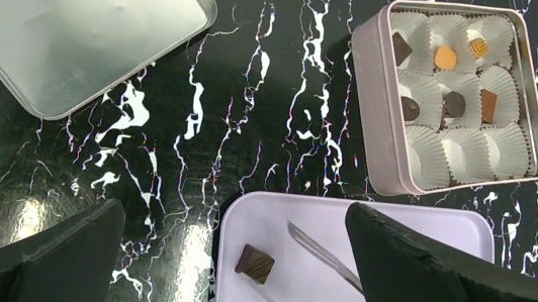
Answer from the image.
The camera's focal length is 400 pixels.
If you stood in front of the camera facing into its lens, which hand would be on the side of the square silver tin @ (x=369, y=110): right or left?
left

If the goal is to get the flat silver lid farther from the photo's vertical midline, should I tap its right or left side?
right

